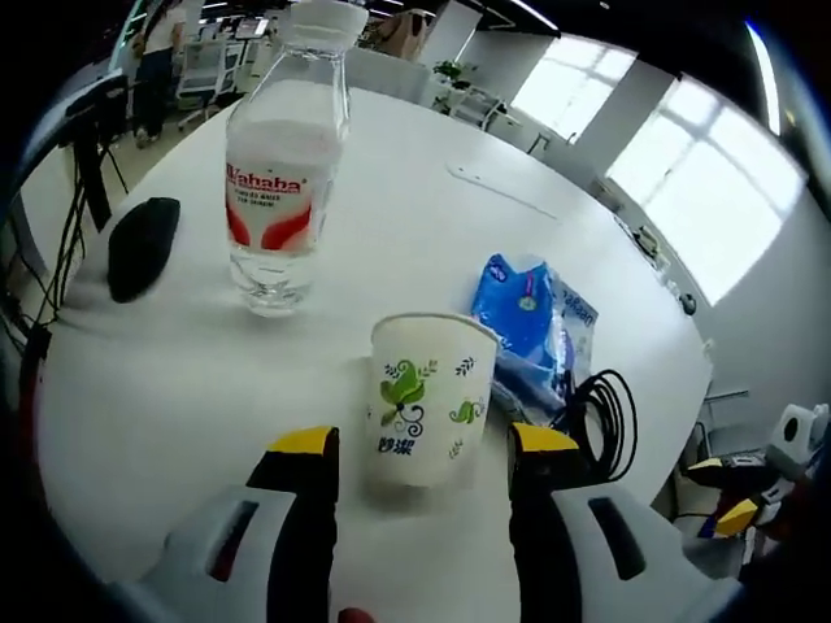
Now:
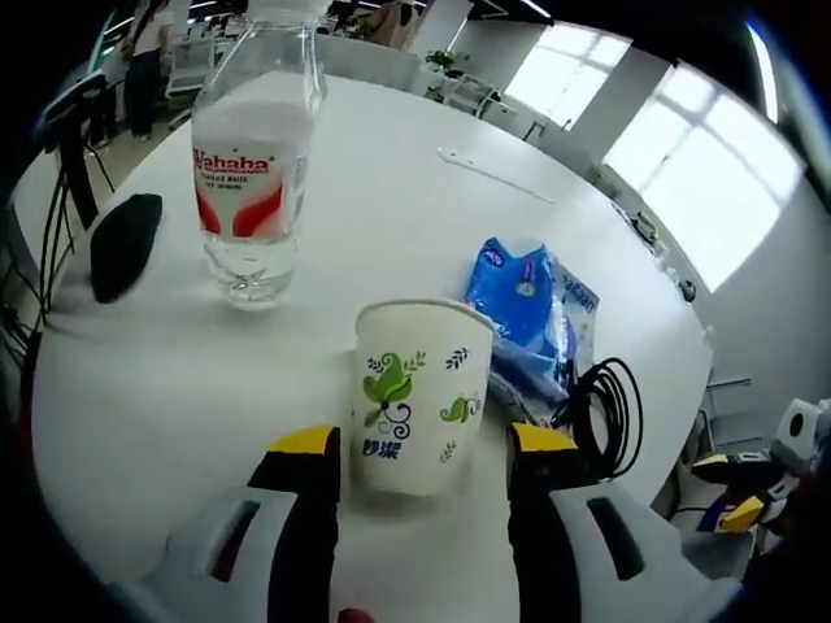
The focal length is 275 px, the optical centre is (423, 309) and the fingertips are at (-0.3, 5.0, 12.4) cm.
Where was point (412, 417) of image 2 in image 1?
[424, 418]
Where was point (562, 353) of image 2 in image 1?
[560, 364]
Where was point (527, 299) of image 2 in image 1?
[529, 313]
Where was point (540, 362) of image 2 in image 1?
[540, 372]
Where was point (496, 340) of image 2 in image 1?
[499, 351]
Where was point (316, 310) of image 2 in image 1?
[333, 319]
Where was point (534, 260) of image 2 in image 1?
[535, 275]
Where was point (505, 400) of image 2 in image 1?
[506, 407]
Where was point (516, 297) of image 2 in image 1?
[518, 311]
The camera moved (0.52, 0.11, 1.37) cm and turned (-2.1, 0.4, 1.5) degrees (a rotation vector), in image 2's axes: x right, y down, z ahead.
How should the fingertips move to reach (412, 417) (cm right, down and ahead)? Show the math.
Same point in image 1: (424, 418)
Lens distortion: too large to triangulate
Depth ≈ 9.1 cm
Right of the camera ≈ -0.4 cm
Down from the camera ≈ 3.8 cm
From the fingertips = (right, down, depth) − fingertips = (-0.4, 3.8, 9.1) − (-0.3, 5.0, 12.4) = (-0.1, -1.2, -3.3) cm
Would closing now pinch that exact spot? maybe
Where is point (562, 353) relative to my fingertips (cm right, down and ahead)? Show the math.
Same point in image 1: (560, 364)
Lens distortion: small
Corrected for the turn = (560, 364) rotated by (2.1, -0.4, -1.5) degrees = (558, 350)
Parallax in x = 558 − 562 = -4 px, too small to triangulate
Depth ≈ 21.3 cm
Right of the camera ≈ 12.0 cm
Down from the camera ≈ 3.8 cm
From the fingertips = (right, down, depth) − fingertips = (12.0, 3.8, 21.3) − (-0.3, 5.0, 12.4) = (12.3, -1.2, 8.9) cm
Would closing now pinch that exact spot? no
